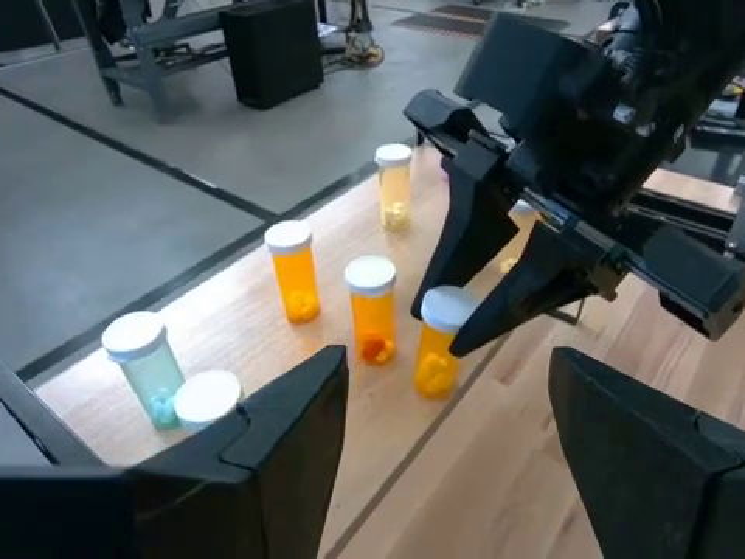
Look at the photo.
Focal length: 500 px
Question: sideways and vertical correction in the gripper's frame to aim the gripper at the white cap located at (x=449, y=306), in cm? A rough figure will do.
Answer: 1 cm to the right, 4 cm down.

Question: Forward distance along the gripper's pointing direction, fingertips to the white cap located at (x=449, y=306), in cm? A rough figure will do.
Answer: Approx. 13 cm.

